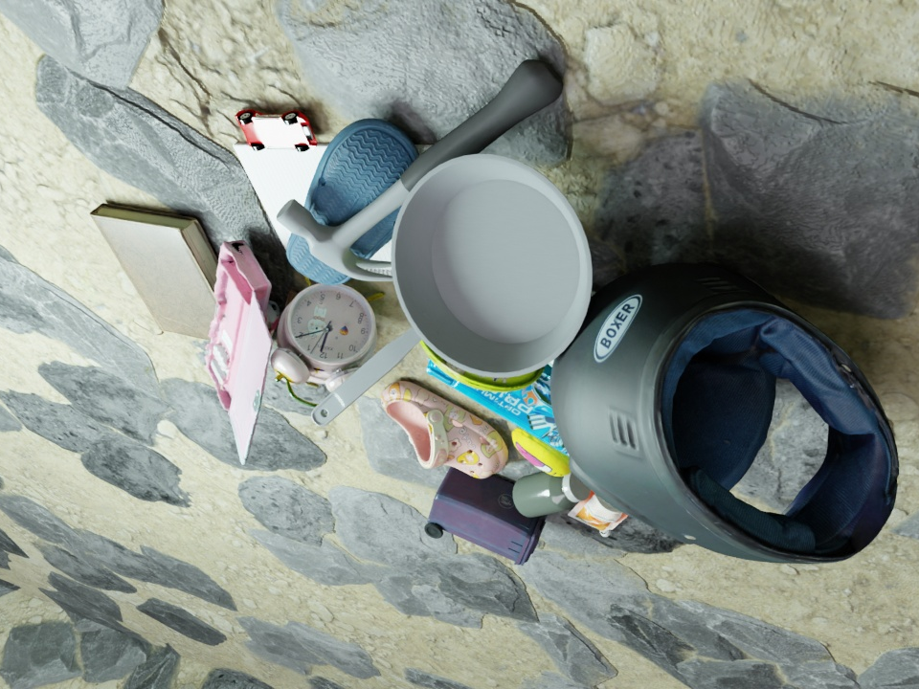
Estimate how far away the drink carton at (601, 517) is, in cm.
124.3
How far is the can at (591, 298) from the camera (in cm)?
95.1
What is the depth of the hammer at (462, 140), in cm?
82.0
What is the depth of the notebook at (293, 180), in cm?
95.8
